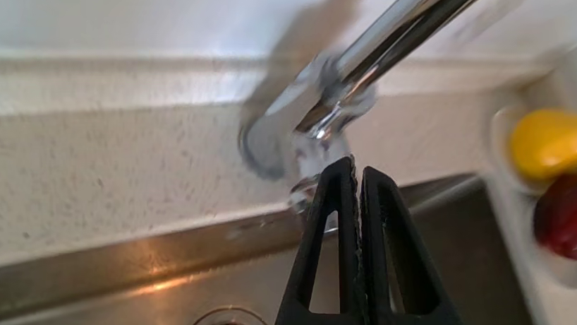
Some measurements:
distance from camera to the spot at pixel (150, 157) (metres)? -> 0.339 metres.
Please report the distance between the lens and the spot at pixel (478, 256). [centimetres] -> 51.1 centimetres.
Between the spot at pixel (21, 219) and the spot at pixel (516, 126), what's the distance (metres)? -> 0.483 metres.
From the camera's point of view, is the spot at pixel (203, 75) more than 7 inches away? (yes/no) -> Yes.
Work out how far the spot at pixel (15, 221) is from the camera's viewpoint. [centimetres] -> 28.5 centimetres.
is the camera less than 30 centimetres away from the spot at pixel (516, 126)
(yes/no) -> No.
